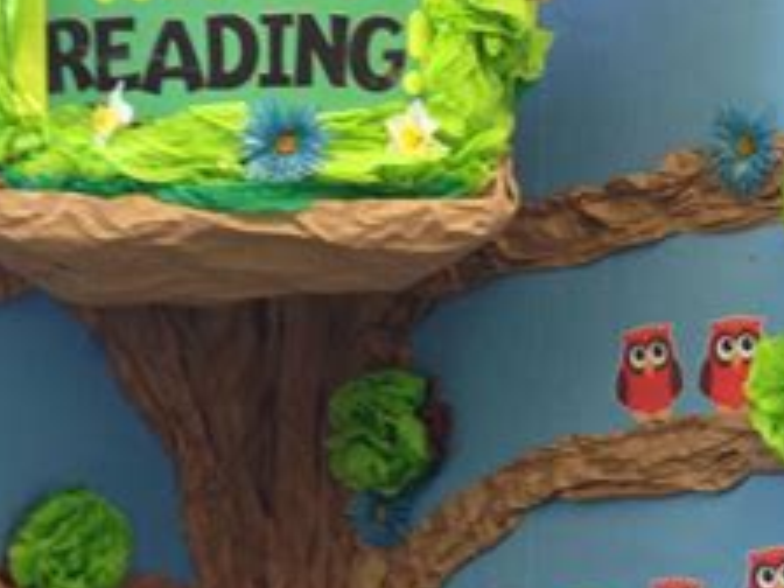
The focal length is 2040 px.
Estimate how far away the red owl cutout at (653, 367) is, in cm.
304.7
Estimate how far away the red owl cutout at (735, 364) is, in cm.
293.2
